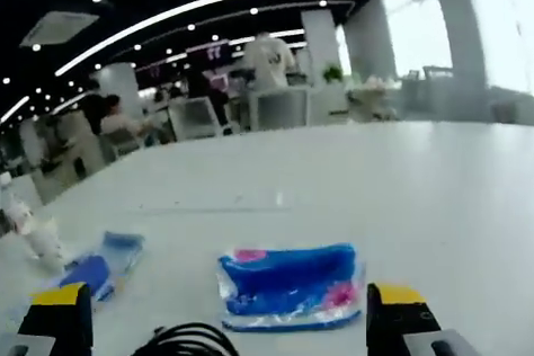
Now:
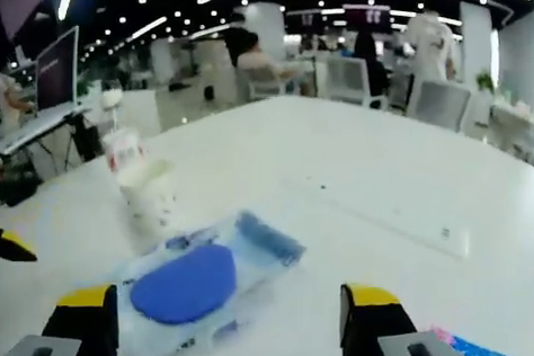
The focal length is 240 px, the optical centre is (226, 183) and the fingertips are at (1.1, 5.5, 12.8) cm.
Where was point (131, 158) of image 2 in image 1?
[26, 219]
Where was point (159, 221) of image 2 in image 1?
[56, 255]
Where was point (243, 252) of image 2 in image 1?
[111, 255]
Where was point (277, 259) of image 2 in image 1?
[130, 250]
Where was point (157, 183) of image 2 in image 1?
[47, 225]
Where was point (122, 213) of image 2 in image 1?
[30, 263]
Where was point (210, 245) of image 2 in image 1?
[90, 258]
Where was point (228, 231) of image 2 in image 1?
[98, 247]
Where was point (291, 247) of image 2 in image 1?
[135, 239]
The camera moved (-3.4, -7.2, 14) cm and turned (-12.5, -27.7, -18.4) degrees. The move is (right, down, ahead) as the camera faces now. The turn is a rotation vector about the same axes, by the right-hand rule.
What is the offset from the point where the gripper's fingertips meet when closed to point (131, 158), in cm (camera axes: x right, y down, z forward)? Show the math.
Same point in image 1: (26, 219)
Lens distortion: too large to triangulate
Depth by eye ≈ 31.2 cm
Right of the camera ≈ -13.2 cm
Down from the camera ≈ -3.5 cm
From the fingertips = (right, down, depth) - fingertips = (-13.2, -3.5, 31.2) - (1.1, 5.5, 12.8) = (-14.3, -9.0, 18.4) cm
Between the fingers? no
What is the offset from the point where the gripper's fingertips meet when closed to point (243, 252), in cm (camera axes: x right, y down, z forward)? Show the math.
Same point in image 1: (111, 255)
Lens distortion: large, but it has little effect on this depth
With the camera's turn undone = (111, 255) rotated by (12.5, 27.7, 18.4) degrees = (228, 179)
Shift in y = 179 - 252 = -73 px
Pixels from centre = 179 - 183 = -4 px
Depth = (focal length · move down - pixels from centre · move ahead) / shift = (240 · (-7.2) - (-4) · 14) / (-73) = (-1728 - (-56)) / (-73) = -1672 / (-73) = 22.9 cm
Right of the camera ≈ 1.7 cm
Down from the camera ≈ 6.8 cm
From the fingertips = (right, down, depth) - fingertips = (1.7, 6.8, 22.9) - (1.1, 5.5, 12.8) = (0.6, 1.3, 10.1) cm
Between the fingers? no
